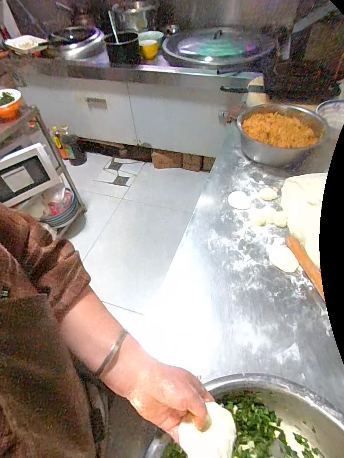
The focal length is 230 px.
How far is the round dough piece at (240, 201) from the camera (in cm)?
72.3
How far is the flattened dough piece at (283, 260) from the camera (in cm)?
58.6
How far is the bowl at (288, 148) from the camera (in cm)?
84.9
